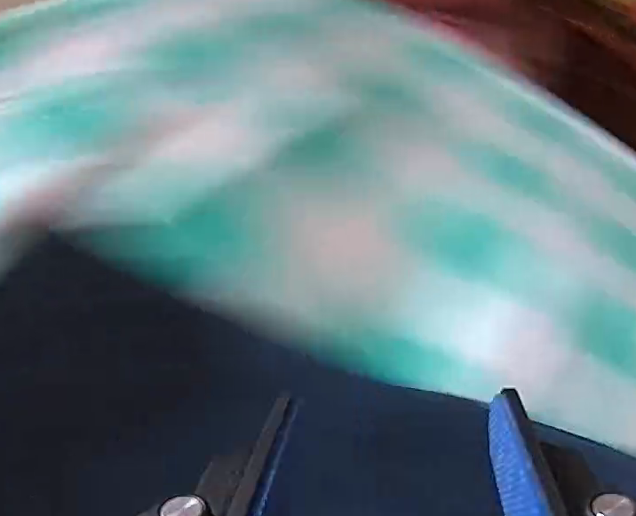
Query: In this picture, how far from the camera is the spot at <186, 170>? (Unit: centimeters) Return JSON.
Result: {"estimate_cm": 30.0}
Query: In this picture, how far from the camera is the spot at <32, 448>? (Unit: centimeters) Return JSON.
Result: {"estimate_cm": 18.0}
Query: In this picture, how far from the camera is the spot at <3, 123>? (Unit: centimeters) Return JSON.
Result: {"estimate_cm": 27.7}
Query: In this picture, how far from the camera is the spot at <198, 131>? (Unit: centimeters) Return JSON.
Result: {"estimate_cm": 32.1}
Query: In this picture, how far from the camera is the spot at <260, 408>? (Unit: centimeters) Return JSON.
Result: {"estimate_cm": 22.6}
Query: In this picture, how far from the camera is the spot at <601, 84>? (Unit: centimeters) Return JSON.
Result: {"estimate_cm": 97.3}
